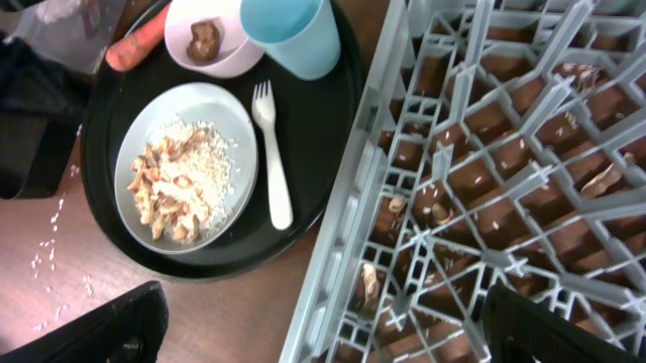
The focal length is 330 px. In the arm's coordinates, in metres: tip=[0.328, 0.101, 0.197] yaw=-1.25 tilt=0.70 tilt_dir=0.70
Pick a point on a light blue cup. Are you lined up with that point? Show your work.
Light blue cup: pixel (288, 25)
Where the gripper would land, going straight down: (389, 269)
Gap right in the picture ≈ -0.086 m
Gap up in the picture ≈ 0.229 m
Picture right, in the arm's axes = (cos(yaw), sin(yaw)) = (cos(-1.25), sin(-1.25)) = (0.315, -0.949)
Picture up, in the arm's axes = (-sin(yaw), cos(yaw)) = (0.949, 0.315)
Move = gap right * picture right + gap up * picture up = -0.086 * (0.315, -0.949) + 0.229 * (0.949, 0.315) = (0.190, 0.154) m
New position = tip + move = (0.328, 0.101) + (0.190, 0.154) = (0.518, 0.255) m
Length of the move = sqrt(0.190^2 + 0.154^2) = 0.245 m
Lined up (within 0.02 m)? 0.245 >= 0.02, so no
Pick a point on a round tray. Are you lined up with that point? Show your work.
Round tray: pixel (317, 104)
Where the gripper would land, going straight down: (389, 269)
Gap right in the picture ≈ -0.068 m
Gap up in the picture ≈ 0.161 m
Picture right, in the arm's axes = (cos(yaw), sin(yaw)) = (cos(-1.25), sin(-1.25)) = (0.315, -0.949)
Picture up, in the arm's axes = (-sin(yaw), cos(yaw)) = (0.949, 0.315)
Move = gap right * picture right + gap up * picture up = -0.068 * (0.315, -0.949) + 0.161 * (0.949, 0.315) = (0.131, 0.115) m
New position = tip + move = (0.328, 0.101) + (0.131, 0.115) = (0.459, 0.216) m
Length of the move = sqrt(0.131^2 + 0.115^2) = 0.174 m
Lined up (within 0.02 m)? 0.174 >= 0.02, so no
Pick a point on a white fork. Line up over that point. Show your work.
White fork: pixel (263, 109)
Where the gripper would land, going straight down: (389, 269)
Gap right in the picture ≈ -0.123 m
Gap up in the picture ≈ 0.158 m
Picture right, in the arm's axes = (cos(yaw), sin(yaw)) = (cos(-1.25), sin(-1.25)) = (0.315, -0.949)
Picture up, in the arm's axes = (-sin(yaw), cos(yaw)) = (0.949, 0.315)
Move = gap right * picture right + gap up * picture up = -0.123 * (0.315, -0.949) + 0.158 * (0.949, 0.315) = (0.111, 0.166) m
New position = tip + move = (0.328, 0.101) + (0.111, 0.166) = (0.439, 0.267) m
Length of the move = sqrt(0.111^2 + 0.166^2) = 0.200 m
Lined up to begin with (within 0.02 m)? 0.200 >= 0.02, so no
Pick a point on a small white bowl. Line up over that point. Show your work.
Small white bowl: pixel (240, 53)
Where the gripper would land, going straight down: (389, 269)
Gap right in the picture ≈ -0.134 m
Gap up in the picture ≈ 0.205 m
Picture right, in the arm's axes = (cos(yaw), sin(yaw)) = (cos(-1.25), sin(-1.25)) = (0.315, -0.949)
Picture up, in the arm's axes = (-sin(yaw), cos(yaw)) = (0.949, 0.315)
Move = gap right * picture right + gap up * picture up = -0.134 * (0.315, -0.949) + 0.205 * (0.949, 0.315) = (0.152, 0.192) m
New position = tip + move = (0.328, 0.101) + (0.152, 0.192) = (0.480, 0.293) m
Length of the move = sqrt(0.152^2 + 0.192^2) = 0.245 m
Lined up to begin with (within 0.02 m)? 0.245 >= 0.02, so no
